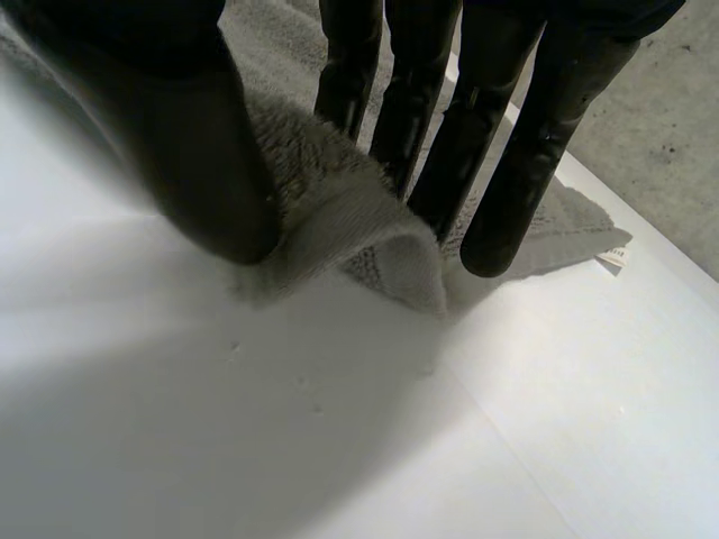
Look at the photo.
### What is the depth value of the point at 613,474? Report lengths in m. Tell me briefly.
About 0.152 m from the camera.

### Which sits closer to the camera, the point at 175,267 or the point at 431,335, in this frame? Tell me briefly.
Going with the point at 175,267.

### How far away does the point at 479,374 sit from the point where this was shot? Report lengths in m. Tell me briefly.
About 0.151 m from the camera.

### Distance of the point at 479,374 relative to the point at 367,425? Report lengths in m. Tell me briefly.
Somewhere around 0.054 m.

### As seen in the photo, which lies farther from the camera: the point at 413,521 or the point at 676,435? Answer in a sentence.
The farther one is the point at 676,435.

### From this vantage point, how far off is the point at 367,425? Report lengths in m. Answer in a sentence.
Its depth is about 0.114 m.

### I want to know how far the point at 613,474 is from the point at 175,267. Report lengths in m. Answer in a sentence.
They're about 0.158 m apart.

